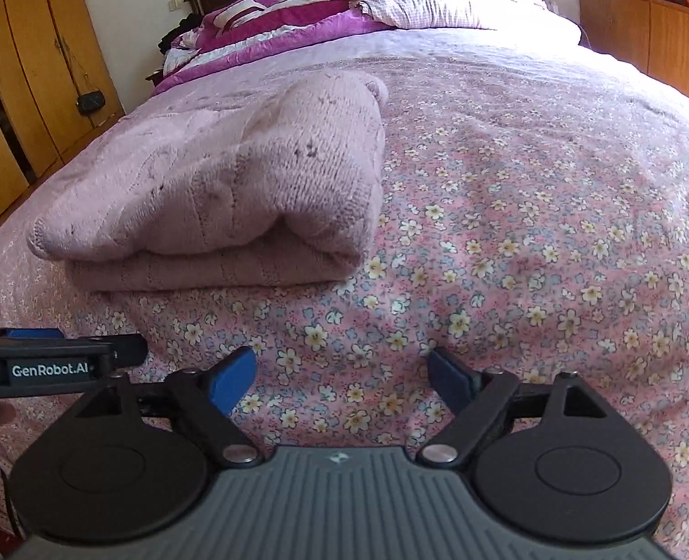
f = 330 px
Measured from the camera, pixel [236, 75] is 0.831 metres away.
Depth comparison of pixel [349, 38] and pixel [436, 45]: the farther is pixel [349, 38].
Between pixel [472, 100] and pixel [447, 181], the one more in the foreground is pixel [447, 181].
